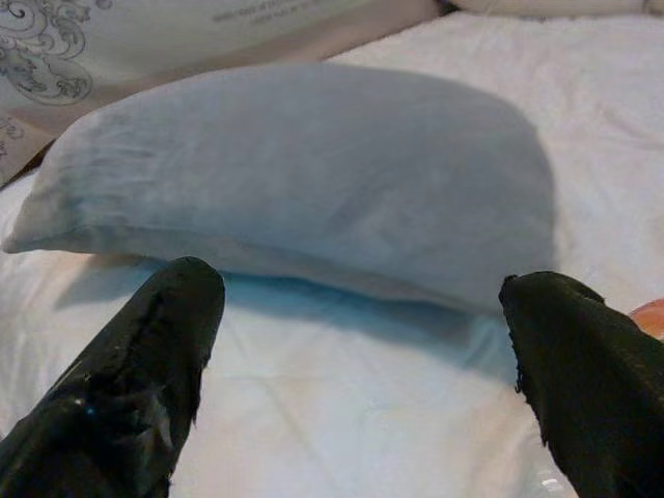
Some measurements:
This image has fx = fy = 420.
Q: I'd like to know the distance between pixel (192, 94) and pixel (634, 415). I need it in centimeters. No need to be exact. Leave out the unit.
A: 31
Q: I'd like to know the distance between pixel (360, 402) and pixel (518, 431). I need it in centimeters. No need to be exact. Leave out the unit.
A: 9
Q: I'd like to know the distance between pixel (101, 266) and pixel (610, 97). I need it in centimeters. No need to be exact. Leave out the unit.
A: 61
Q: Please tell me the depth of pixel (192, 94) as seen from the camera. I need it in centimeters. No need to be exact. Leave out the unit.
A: 31
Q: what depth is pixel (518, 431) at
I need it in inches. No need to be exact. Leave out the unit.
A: 9
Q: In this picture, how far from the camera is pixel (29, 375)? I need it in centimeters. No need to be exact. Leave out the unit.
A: 33
